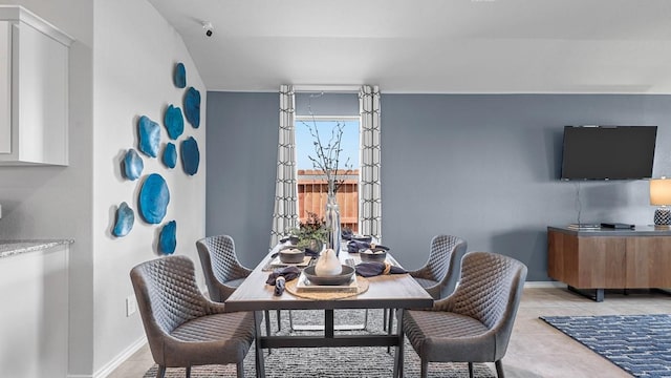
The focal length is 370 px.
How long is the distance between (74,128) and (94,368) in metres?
1.47

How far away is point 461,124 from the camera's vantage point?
175 inches

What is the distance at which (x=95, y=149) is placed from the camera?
7.47 feet

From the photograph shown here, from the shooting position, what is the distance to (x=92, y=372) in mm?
2244

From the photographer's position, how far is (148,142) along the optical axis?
9.32ft

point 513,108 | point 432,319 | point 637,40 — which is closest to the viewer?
point 432,319

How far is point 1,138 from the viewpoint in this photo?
189cm

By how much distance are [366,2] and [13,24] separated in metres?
2.33

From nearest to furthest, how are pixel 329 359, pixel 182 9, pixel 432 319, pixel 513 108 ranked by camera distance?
1. pixel 432 319
2. pixel 329 359
3. pixel 182 9
4. pixel 513 108

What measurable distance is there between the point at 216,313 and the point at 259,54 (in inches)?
107

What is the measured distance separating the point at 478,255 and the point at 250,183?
9.59 ft

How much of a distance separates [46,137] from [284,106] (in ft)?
8.22

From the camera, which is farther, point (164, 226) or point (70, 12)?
point (164, 226)

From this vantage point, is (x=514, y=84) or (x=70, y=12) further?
(x=514, y=84)

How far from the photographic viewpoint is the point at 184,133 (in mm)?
3664

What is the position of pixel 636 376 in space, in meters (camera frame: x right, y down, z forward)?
(1.95, 1.21, 2.38)

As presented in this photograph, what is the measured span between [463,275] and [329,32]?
2.50 m

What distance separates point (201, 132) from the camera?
166 inches

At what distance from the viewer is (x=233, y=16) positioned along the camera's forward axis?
3223mm

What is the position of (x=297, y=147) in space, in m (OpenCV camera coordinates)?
(-0.47, -0.51, 4.50)

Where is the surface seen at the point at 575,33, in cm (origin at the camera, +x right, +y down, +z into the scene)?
(228, -148, 350)

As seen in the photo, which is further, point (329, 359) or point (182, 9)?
point (182, 9)

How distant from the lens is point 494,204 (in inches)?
175
